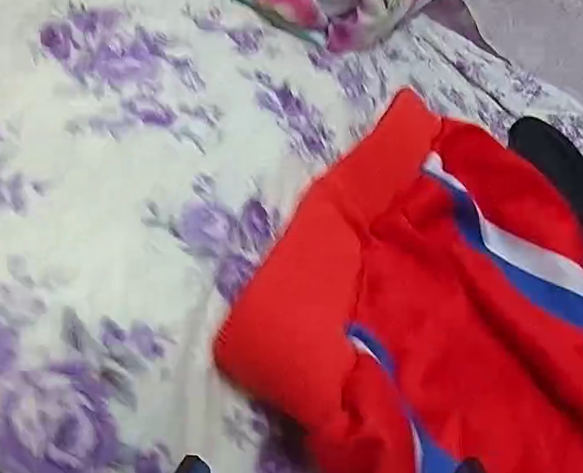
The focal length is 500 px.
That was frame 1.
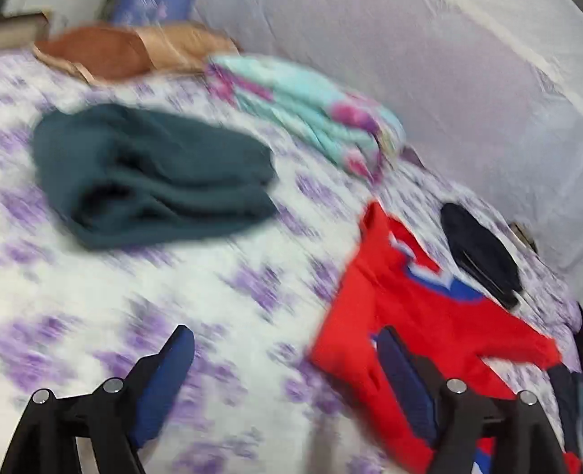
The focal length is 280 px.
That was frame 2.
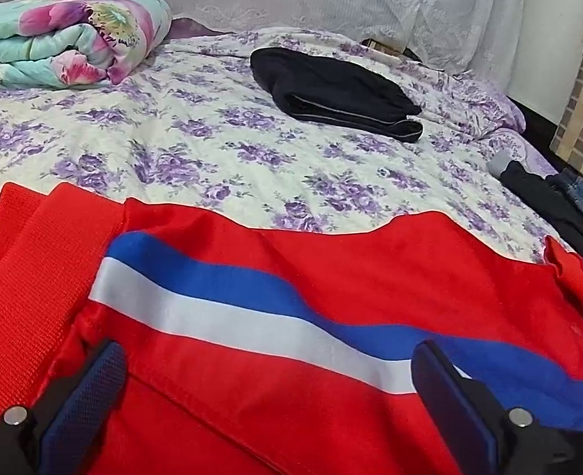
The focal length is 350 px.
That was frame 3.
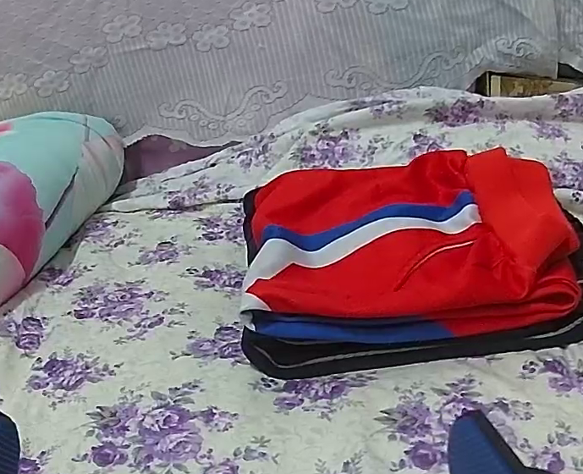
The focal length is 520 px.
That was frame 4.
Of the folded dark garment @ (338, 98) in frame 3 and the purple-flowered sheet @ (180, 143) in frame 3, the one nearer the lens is the purple-flowered sheet.
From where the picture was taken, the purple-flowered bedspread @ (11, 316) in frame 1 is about 102 mm away.
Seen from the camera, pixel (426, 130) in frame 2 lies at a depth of 771 mm.
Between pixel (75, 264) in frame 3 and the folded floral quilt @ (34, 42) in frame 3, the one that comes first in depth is pixel (75, 264) in frame 3.
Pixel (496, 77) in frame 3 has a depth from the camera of 904 mm.
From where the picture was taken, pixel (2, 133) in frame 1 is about 137 mm away.
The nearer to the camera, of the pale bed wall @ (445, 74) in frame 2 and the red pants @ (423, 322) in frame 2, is the red pants.
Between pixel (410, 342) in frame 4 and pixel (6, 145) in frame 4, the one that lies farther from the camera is pixel (6, 145) in frame 4.
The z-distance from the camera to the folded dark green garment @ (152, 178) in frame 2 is 206 mm.
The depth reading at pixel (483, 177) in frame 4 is 381 mm.
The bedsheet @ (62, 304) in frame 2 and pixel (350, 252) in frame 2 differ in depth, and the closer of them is the bedsheet @ (62, 304) in frame 2.
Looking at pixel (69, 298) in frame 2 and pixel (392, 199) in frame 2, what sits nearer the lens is pixel (69, 298) in frame 2.
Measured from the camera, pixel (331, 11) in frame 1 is 325 mm away.
